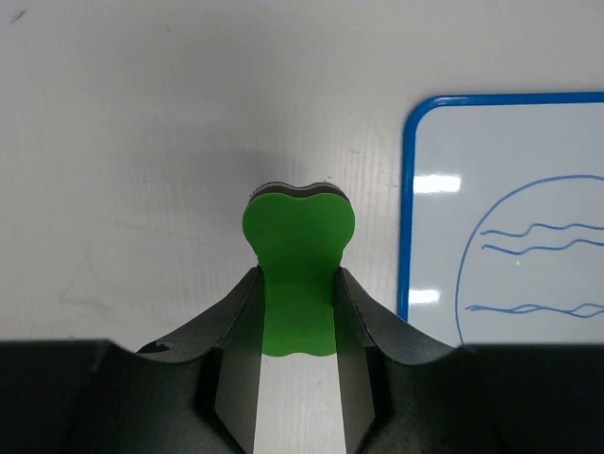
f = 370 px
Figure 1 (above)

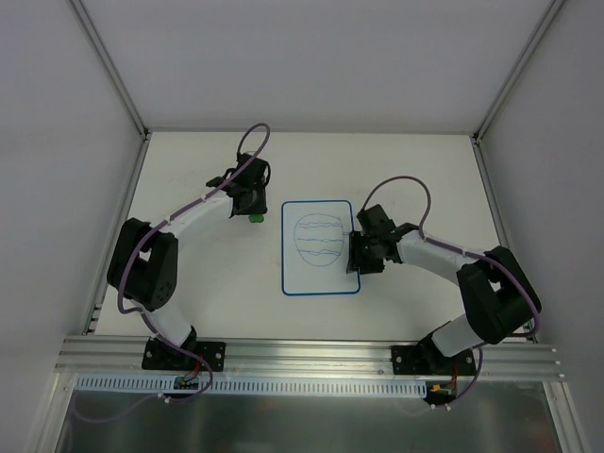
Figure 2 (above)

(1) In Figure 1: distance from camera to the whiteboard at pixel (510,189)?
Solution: Roughly 22.2 centimeters
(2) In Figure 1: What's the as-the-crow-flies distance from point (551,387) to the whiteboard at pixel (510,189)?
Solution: Roughly 22.1 centimeters
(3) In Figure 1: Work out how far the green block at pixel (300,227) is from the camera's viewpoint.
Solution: Roughly 13.0 centimeters
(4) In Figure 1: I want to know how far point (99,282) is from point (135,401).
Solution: Roughly 21.4 centimeters
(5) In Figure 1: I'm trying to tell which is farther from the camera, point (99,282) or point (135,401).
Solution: Point (99,282)
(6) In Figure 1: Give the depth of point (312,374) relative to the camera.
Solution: Roughly 24.6 centimeters
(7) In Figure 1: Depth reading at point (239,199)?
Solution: Roughly 21.7 centimeters
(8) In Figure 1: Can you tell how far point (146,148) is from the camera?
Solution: Roughly 20.9 centimeters
